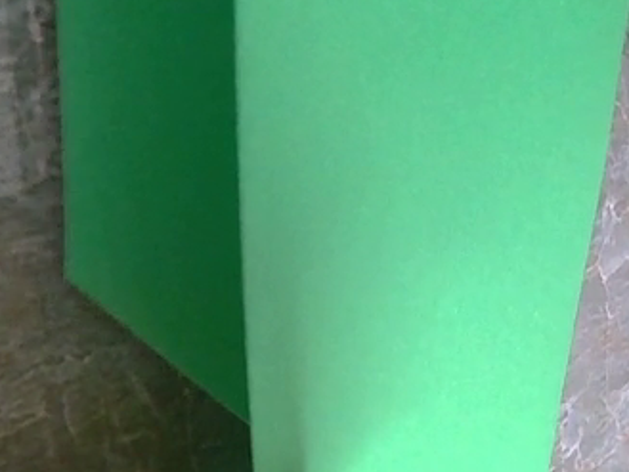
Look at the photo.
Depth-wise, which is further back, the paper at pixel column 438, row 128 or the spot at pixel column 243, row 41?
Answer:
The paper at pixel column 438, row 128
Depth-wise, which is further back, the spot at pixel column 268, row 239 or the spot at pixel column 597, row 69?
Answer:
The spot at pixel column 597, row 69
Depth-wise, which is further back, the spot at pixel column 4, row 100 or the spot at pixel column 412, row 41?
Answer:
The spot at pixel column 412, row 41
